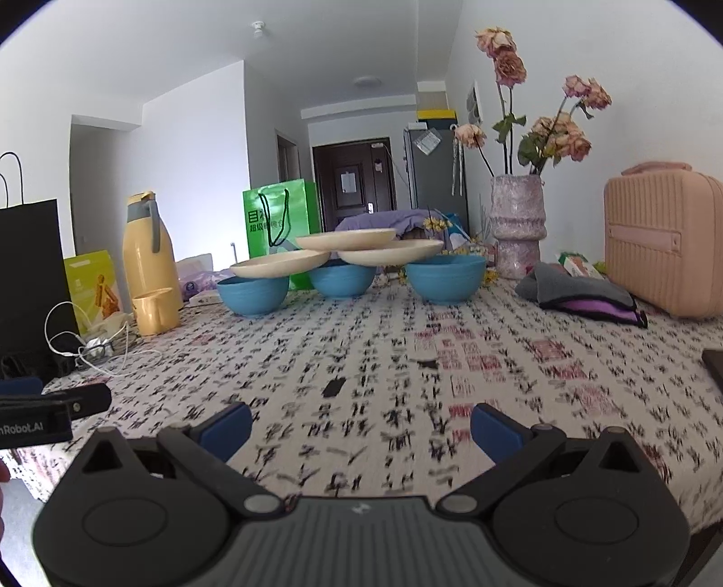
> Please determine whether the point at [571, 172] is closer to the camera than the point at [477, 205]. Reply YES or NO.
YES
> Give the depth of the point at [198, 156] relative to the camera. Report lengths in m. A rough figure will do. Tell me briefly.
The distance from the camera to the point at [198, 156] is 2.7 m.
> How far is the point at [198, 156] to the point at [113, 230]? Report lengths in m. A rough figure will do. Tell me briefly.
The Euclidean distance from the point at [198, 156] to the point at [113, 230] measures 1.5 m.
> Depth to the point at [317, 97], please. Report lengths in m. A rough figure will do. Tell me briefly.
The point at [317, 97] has a depth from the camera of 3.7 m.
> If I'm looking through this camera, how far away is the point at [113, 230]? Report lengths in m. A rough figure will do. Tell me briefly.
Seen from the camera, the point at [113, 230] lies at a depth of 3.0 m.
